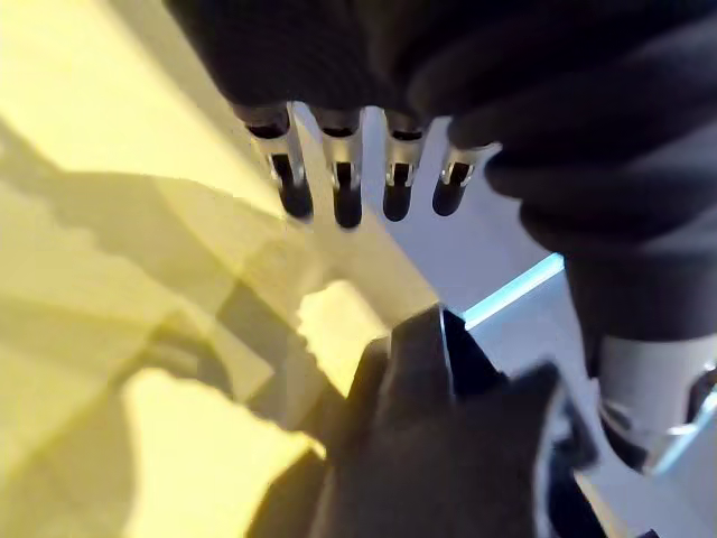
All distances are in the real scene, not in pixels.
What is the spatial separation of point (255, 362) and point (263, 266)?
41mm

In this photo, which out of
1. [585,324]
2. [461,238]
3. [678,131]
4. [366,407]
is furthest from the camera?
[461,238]

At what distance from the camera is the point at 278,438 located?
85mm

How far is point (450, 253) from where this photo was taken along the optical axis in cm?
59.3

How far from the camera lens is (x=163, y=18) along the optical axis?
0.576ft

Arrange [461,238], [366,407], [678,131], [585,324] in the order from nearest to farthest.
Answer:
1. [678,131]
2. [585,324]
3. [366,407]
4. [461,238]

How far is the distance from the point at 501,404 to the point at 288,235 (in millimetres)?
113

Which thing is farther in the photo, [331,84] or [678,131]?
[331,84]

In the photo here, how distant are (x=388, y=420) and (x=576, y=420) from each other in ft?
0.130

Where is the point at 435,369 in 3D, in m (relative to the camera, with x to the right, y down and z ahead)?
(0.016, 0.019, 0.085)

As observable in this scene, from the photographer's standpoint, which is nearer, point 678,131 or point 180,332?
point 678,131

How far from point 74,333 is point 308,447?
0.057 meters

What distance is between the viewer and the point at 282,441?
8.5cm

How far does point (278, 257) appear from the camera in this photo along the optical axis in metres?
0.134

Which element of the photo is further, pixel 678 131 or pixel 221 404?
pixel 221 404

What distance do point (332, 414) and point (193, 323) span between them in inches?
1.91

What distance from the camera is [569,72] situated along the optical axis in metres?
0.041

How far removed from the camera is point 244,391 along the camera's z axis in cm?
8.5

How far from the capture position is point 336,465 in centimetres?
9.0

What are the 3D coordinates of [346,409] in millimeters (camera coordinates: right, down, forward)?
(-6, 35, 104)

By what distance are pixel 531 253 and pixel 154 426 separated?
23.63 inches

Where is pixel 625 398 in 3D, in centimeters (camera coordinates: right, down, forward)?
(4.7, 1.9, 6.4)

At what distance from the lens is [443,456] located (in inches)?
2.55
